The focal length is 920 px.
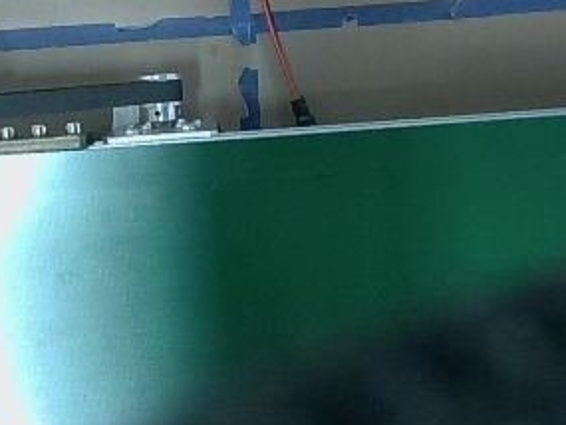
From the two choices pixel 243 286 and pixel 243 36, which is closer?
pixel 243 286

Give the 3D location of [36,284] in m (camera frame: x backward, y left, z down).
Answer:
(-0.393, 0.106, 0.031)

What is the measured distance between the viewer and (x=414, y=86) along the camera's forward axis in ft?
1.515

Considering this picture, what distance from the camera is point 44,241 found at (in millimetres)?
389

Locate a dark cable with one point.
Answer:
(513,416)

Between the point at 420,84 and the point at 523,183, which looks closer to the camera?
the point at 523,183

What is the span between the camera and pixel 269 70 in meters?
0.453

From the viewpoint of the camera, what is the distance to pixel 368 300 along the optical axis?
0.409 meters

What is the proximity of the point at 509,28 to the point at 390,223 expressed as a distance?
5.08 inches

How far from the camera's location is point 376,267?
40.6cm

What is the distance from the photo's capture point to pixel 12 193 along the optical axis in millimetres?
384

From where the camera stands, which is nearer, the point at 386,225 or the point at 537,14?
the point at 386,225

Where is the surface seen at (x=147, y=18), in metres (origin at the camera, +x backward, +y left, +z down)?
(-0.443, 0.066, -0.095)

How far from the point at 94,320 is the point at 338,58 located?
6.87 inches

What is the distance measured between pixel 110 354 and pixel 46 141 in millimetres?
97

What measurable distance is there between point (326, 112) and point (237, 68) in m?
0.050

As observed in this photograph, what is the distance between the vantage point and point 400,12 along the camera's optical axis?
454 mm

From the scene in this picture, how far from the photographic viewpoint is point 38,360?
0.399 m
